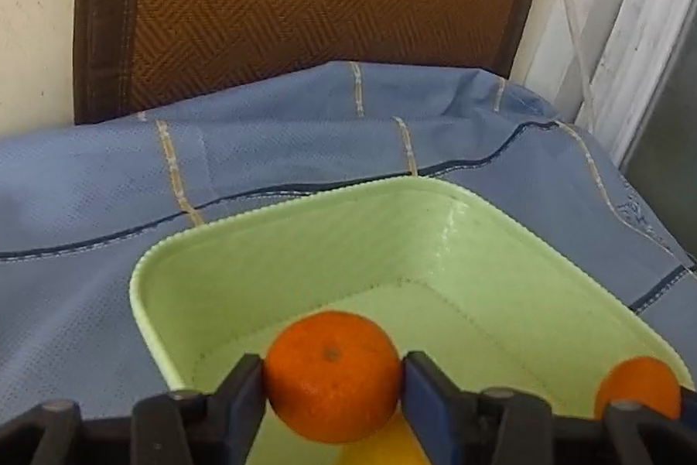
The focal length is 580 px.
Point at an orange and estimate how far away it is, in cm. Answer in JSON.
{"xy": [329, 370], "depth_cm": 13.5}
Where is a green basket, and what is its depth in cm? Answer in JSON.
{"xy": [463, 286], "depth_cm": 28.0}
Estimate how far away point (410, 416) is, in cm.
13.6
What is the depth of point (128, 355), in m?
0.223
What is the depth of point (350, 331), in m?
0.143
